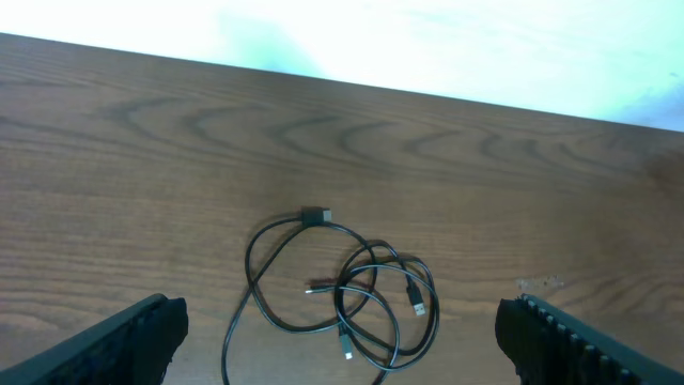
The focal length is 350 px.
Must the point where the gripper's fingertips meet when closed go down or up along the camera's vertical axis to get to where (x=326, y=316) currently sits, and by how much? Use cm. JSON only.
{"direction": "down", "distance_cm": 11.2}

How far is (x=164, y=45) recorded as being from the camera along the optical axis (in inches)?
18.29

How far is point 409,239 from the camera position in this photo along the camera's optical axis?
47.5 centimetres

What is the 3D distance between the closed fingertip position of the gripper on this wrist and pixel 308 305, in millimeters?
333

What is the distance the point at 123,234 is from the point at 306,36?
33.0cm

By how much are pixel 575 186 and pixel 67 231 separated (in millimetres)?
731

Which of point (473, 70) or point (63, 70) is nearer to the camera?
point (63, 70)

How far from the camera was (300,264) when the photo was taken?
0.43 metres

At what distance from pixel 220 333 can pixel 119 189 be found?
0.20 meters

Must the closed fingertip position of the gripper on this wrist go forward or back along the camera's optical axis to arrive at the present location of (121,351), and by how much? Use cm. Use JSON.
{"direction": "back", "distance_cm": 2.7}

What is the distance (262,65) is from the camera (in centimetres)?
50.7

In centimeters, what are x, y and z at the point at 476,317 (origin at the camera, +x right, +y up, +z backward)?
(17.4, -16.4, -45.8)

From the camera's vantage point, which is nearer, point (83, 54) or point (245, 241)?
point (245, 241)

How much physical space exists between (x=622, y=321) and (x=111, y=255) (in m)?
0.70

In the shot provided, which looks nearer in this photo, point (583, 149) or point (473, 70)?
point (473, 70)

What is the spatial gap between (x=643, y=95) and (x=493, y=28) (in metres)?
0.36

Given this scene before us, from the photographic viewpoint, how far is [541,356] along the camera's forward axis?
76mm

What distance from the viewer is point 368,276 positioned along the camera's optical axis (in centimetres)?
44.2

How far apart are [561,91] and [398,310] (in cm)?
46.2

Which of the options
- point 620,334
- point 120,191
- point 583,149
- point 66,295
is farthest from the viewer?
point 583,149

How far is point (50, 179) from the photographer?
15.32 inches

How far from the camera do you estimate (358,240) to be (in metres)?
0.46

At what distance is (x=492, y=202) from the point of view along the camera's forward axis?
53.3 centimetres

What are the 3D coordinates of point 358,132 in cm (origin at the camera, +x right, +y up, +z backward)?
(2.0, 9.1, -51.7)

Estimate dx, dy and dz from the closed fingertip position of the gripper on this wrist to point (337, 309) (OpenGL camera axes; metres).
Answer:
(-0.008, -0.103, -0.313)

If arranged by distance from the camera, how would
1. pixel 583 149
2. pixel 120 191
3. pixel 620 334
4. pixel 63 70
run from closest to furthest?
pixel 120 191, pixel 63 70, pixel 620 334, pixel 583 149

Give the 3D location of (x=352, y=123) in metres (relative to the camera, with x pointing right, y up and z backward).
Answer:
(0.011, 0.104, -0.520)
